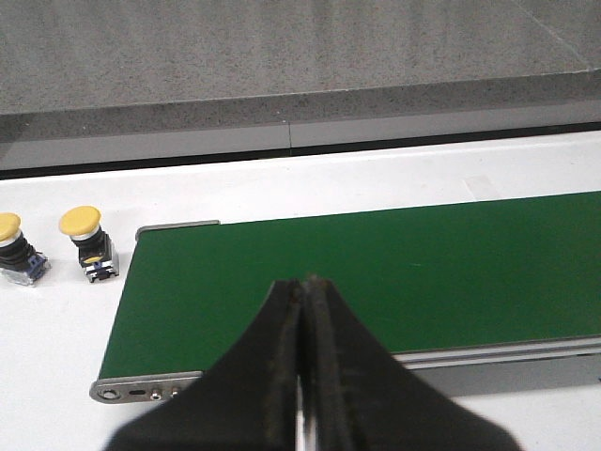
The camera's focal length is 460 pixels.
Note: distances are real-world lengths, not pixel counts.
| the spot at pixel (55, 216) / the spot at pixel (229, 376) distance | 57 cm |
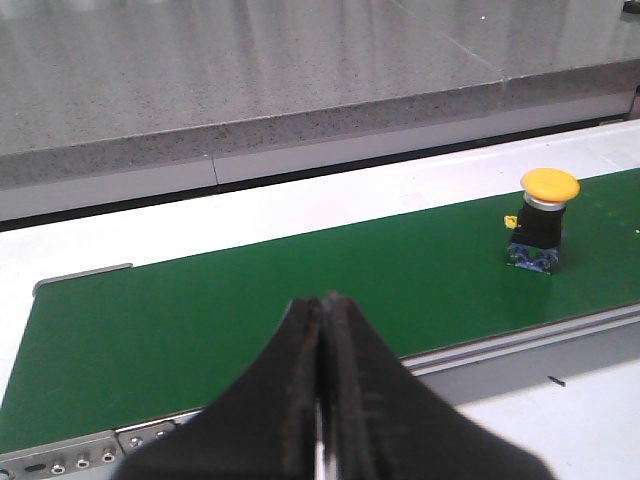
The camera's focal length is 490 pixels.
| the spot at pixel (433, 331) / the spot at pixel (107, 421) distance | 22 cm |
